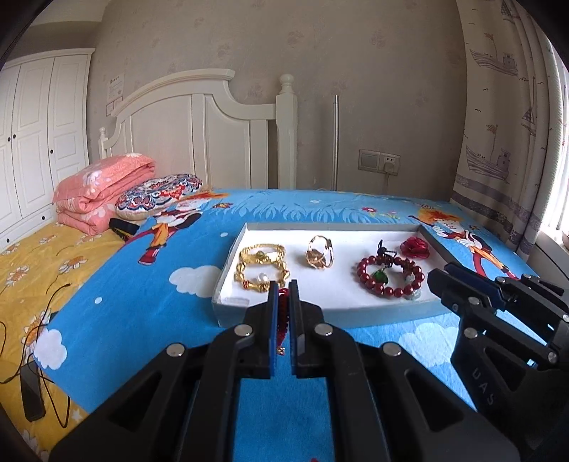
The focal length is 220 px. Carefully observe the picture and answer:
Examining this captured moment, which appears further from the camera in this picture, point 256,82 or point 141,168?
point 141,168

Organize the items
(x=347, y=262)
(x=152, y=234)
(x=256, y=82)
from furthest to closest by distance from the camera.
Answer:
(x=256, y=82) > (x=152, y=234) > (x=347, y=262)

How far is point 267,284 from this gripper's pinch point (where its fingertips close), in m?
0.11

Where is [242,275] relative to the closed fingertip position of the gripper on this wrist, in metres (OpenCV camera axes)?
(-0.048, 0.014, 0.120)

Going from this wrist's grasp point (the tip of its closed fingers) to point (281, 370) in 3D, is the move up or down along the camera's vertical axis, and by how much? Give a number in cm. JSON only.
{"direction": "down", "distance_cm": 7.5}

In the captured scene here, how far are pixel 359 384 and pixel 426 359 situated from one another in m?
0.16

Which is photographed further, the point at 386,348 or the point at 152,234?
the point at 152,234

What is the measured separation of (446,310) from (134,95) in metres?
1.59

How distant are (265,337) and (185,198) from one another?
1.746ft

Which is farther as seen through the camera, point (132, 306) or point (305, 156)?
point (305, 156)

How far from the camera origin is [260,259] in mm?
275

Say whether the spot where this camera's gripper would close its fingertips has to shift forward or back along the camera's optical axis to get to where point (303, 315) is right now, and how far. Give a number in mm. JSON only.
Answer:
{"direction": "back", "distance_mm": 42}

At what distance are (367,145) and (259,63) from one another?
605 mm

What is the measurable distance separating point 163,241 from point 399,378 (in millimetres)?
384

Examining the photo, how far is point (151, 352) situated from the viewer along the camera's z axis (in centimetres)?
15.4

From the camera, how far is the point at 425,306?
0.18 metres

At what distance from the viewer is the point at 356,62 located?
0.66 m

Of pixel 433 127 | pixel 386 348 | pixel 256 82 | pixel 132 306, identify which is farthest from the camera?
pixel 256 82

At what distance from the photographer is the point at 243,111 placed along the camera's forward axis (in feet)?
2.74

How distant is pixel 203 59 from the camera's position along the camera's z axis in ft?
2.64

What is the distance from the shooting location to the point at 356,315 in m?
0.18

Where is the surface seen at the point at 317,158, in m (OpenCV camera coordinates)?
(0.141, -0.322, 0.888)

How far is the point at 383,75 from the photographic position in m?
0.65

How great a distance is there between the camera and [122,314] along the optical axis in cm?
18.9

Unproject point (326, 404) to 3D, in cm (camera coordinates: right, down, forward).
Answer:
(3.1, 12.5, 12.3)

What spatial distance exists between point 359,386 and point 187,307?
0.688 feet

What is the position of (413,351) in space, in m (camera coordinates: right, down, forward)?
(0.119, 0.108, 0.155)
